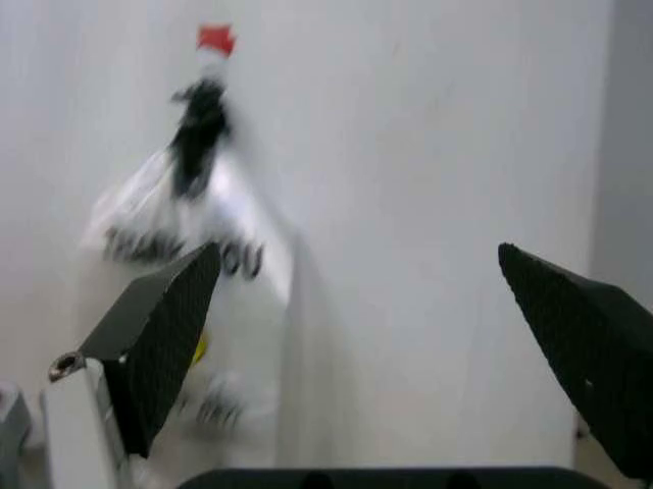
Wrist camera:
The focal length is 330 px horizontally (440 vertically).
> Which is closer: pixel column 141, row 166, pixel column 397, row 114?
A) pixel column 141, row 166 B) pixel column 397, row 114
B)
> Which is closer: pixel column 374, row 346, pixel column 34, row 305?
A) pixel column 374, row 346 B) pixel column 34, row 305
A)
> Which is closer: pixel column 558, row 113, pixel column 36, row 182?
A) pixel column 558, row 113 B) pixel column 36, row 182
A)
> Please report the distance between the lens and pixel column 515, row 326.
A) 16 in B) 26 in
A)
> So how far is pixel column 558, row 113 from pixel column 515, row 326?
A) 23 in B) 39 in C) 8 in D) 13 in
C)
> So how far is pixel column 374, row 346 from pixel column 34, row 305?
A) 21 in B) 10 in
A)
